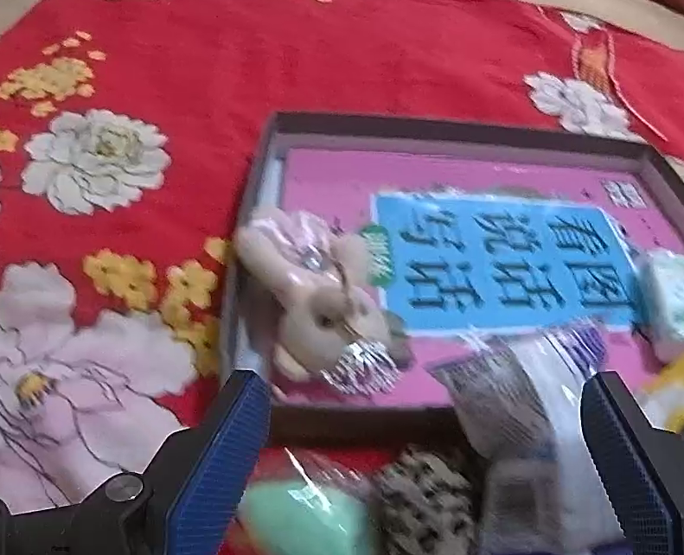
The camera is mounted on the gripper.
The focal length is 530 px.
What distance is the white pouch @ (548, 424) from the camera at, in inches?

about 6.1 in

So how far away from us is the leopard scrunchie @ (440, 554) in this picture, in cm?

about 17.1 cm

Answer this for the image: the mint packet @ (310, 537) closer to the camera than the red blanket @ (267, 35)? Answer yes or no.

yes

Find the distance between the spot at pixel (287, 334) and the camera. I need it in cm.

about 23.0 cm

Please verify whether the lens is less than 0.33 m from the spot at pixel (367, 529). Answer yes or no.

yes

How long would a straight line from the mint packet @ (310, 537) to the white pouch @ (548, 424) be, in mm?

about 86 mm

